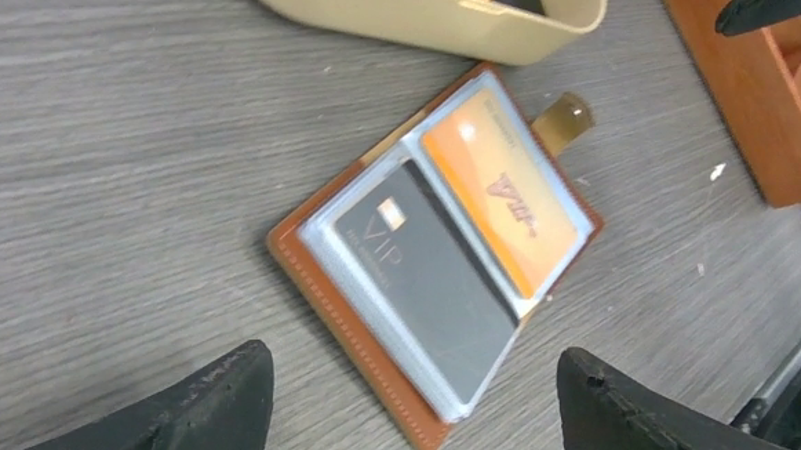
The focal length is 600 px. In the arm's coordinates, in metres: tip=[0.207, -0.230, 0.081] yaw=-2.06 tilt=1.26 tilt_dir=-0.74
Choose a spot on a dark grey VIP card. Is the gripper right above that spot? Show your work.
Dark grey VIP card: at (396, 229)
Going straight down, the gripper lands at: (292, 388)
Offset right in the picture ≈ 0.030 m
Offset up in the picture ≈ 0.059 m
Picture right, in the arm's axes = (cos(yaw), sin(yaw)) = (cos(-2.06), sin(-2.06)) = (-0.470, -0.883)
Picture up, in the arm's axes = (-sin(yaw), cos(yaw)) = (0.883, -0.470)
Move = offset right · picture right + offset up · picture up = 0.030 · (-0.470, -0.883) + 0.059 · (0.883, -0.470) = (0.038, -0.054) m
New position = tip + move = (0.207, -0.230) + (0.038, -0.054) = (0.245, -0.284) m
Length of the move = √(0.038² + (-0.054)²) = 0.066 m
Lined up (within 0.02 m)? 0.066 ≥ 0.02, so no
